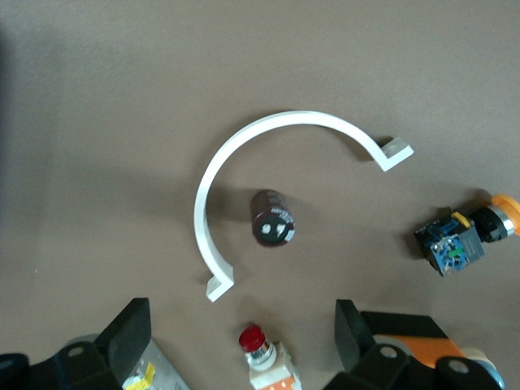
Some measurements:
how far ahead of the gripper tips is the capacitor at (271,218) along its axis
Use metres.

0.05 m

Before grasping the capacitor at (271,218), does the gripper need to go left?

no

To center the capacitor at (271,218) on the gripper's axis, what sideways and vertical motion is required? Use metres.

right by 0.02 m / up by 0.04 m

